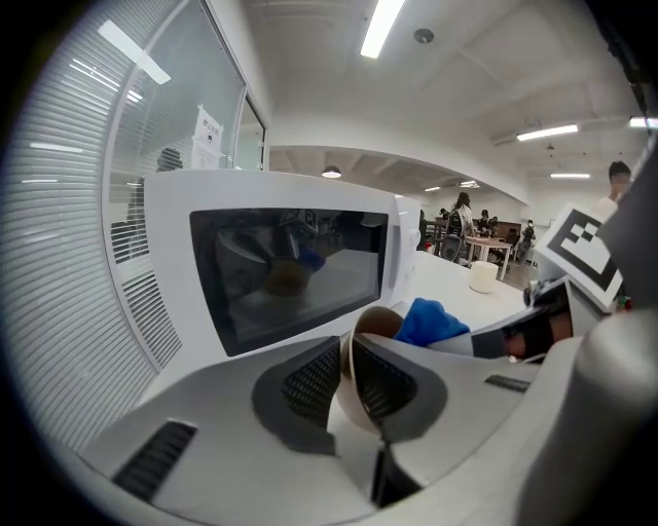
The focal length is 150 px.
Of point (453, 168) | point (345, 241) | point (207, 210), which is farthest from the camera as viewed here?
point (453, 168)

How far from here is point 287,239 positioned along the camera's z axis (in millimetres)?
161

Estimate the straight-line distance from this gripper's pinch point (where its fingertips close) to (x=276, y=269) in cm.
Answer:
9.8

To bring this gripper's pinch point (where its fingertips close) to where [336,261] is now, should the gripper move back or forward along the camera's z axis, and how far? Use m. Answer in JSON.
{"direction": "forward", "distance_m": 0.101}

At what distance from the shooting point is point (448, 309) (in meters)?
0.33

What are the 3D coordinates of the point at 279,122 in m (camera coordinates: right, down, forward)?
(-0.779, -1.928, 1.678)

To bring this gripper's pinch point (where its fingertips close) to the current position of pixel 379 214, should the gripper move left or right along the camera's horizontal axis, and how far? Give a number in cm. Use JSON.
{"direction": "right", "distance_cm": 6.4}

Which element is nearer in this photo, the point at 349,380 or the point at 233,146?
the point at 349,380

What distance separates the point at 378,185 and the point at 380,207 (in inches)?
140.46

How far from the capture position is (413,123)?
75.76 inches

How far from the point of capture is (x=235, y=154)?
40.38 inches

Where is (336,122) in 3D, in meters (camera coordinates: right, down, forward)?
(0.026, -2.006, 1.822)

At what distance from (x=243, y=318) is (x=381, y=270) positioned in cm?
23.0

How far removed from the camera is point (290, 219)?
0.16m

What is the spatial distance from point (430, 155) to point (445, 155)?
384 mm

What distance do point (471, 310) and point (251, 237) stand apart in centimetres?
49.0

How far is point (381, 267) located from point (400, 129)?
287.5 cm

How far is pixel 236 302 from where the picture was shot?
0.465ft

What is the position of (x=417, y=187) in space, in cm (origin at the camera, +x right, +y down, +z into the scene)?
(204.3, -179.7, 335.7)

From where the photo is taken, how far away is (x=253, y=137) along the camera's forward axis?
4.346ft

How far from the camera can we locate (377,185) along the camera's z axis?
3.27 meters

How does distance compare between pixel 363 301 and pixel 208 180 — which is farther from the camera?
pixel 363 301

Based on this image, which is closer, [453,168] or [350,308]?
[350,308]

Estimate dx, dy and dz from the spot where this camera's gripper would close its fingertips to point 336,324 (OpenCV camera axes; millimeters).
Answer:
(-5, 49, 126)

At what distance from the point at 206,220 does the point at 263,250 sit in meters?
0.06

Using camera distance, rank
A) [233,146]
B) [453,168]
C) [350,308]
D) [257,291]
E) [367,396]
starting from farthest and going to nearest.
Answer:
1. [453,168]
2. [233,146]
3. [350,308]
4. [257,291]
5. [367,396]

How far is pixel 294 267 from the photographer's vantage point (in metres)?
0.17
